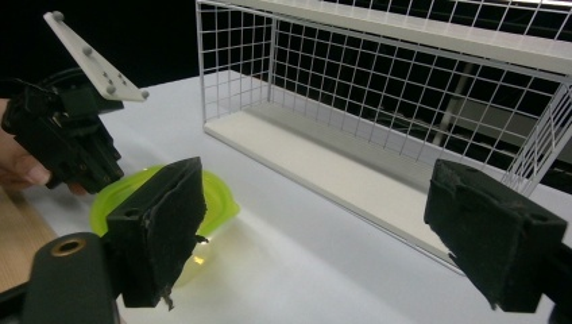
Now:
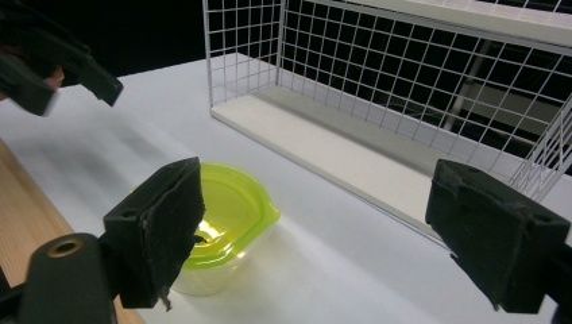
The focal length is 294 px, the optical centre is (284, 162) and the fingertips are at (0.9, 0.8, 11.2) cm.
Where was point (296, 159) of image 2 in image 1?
[287, 174]
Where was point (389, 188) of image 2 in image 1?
[377, 200]
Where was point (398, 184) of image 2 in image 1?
[386, 196]
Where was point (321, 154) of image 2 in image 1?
[312, 168]
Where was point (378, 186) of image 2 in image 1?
[367, 199]
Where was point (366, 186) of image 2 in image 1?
[355, 199]
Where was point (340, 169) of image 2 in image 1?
[330, 182]
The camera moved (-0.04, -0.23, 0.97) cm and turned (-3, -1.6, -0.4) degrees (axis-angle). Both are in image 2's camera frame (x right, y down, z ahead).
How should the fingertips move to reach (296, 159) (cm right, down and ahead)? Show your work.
In image 1: (287, 174)
Lens distortion: small
Without the rotation = (287, 174) rotated by (3, 1.6, 0.4) degrees = (295, 159)
Parallax in x = 295 − 296 = -1 px, too small to triangulate
Depth by eye ≈ 37.3 cm
Right of the camera = (x − centre x) × depth ÷ focal length = (296 − 284) × 37.3 ÷ 294 = 1.5 cm
Down from the camera = (y − centre y) × depth ÷ focal length = (159 − 162) × 37.3 ÷ 294 = -0.4 cm
From the fingertips = (right, down, depth) − fingertips = (1.5, -0.4, 37.3) − (0.9, 0.8, 11.2) = (0.6, -1.2, 26.1) cm
Between the fingers? no
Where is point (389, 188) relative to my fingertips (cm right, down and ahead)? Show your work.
In image 1: (377, 200)
Lens distortion: small
Without the rotation = (377, 200) rotated by (3, 1.6, 0.4) degrees = (385, 185)
Parallax in x = 385 − 389 = -4 px, too small to triangulate
Depth by eye ≈ 33.3 cm
Right of the camera = (x − centre x) × depth ÷ focal length = (389 − 284) × 33.3 ÷ 294 = 11.9 cm
Down from the camera = (y − centre y) × depth ÷ focal length = (188 − 162) × 33.3 ÷ 294 = 2.9 cm
From the fingertips = (right, down, depth) − fingertips = (11.9, 2.9, 33.3) − (0.9, 0.8, 11.2) = (11.0, 2.1, 22.1) cm
Between the fingers? no
